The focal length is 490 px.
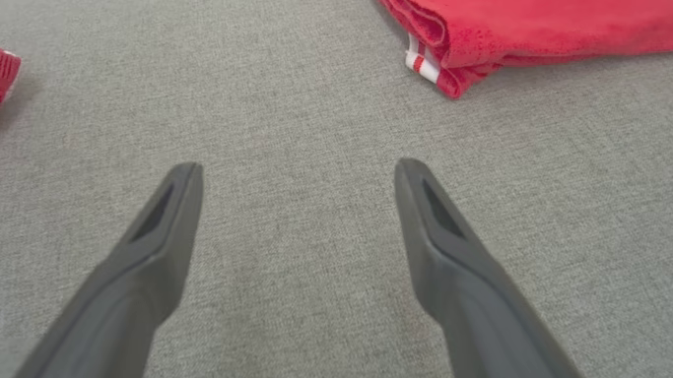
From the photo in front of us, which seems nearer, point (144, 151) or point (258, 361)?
point (258, 361)

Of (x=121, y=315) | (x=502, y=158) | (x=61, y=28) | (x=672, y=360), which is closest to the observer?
(x=121, y=315)

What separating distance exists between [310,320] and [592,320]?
9.1 centimetres

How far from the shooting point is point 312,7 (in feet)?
0.919

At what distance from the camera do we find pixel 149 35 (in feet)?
0.897

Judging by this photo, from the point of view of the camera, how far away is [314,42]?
254 millimetres

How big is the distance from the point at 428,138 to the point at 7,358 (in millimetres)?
176

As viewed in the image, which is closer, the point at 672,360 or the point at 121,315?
the point at 121,315

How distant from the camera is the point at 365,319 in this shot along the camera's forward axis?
0.162m

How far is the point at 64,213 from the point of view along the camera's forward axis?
19.4 cm

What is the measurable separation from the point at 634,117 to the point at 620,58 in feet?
0.132

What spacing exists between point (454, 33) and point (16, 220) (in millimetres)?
194

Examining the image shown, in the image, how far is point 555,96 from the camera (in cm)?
21.8

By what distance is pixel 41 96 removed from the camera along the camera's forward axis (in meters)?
0.241

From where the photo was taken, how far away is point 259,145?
0.211 m

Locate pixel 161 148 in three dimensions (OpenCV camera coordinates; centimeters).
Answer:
(-7.9, -1.9, 21.2)

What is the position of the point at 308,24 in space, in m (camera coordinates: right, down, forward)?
(-0.016, -0.093, 0.268)

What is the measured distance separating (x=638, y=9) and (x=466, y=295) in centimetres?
21.1

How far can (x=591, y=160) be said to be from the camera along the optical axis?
19.6 cm

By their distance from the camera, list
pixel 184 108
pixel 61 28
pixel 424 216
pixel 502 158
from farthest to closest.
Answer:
pixel 61 28 → pixel 184 108 → pixel 502 158 → pixel 424 216

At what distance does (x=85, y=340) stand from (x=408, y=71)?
0.645 ft

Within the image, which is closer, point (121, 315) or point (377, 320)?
point (121, 315)

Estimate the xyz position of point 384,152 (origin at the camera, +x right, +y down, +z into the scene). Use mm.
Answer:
(20, -16, 203)
